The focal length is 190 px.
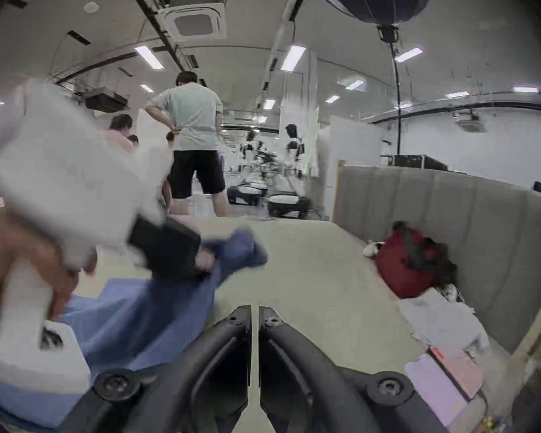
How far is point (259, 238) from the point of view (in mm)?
752

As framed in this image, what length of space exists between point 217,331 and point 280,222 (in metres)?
0.92

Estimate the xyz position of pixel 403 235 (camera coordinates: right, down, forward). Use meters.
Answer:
(0.409, 0.055, 0.492)

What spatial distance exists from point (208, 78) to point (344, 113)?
548.2 centimetres

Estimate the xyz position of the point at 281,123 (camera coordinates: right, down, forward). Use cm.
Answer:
(36.2, -283.5, 540.7)

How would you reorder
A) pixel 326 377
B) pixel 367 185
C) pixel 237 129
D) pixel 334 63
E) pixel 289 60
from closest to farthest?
pixel 326 377
pixel 367 185
pixel 289 60
pixel 334 63
pixel 237 129

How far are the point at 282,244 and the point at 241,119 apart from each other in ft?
25.62

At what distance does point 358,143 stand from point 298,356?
134.06 inches

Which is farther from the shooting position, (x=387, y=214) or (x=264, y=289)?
(x=387, y=214)

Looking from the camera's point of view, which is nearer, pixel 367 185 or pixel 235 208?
pixel 367 185

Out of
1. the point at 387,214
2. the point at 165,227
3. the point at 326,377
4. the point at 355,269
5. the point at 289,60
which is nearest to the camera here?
the point at 326,377

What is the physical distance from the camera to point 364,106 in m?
6.26

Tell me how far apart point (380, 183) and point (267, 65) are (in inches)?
234.21

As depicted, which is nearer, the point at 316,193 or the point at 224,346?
the point at 224,346

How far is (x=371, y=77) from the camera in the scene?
5361mm

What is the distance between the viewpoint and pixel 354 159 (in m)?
2.93

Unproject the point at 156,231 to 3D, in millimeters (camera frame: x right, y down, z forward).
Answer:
(-89, 11, 132)

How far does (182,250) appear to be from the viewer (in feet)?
0.51

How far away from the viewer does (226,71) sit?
5608 mm

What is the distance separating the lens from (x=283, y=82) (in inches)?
212.53

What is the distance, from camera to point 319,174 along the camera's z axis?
3.45 m

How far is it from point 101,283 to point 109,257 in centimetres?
14.9

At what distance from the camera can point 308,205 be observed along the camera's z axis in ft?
9.86
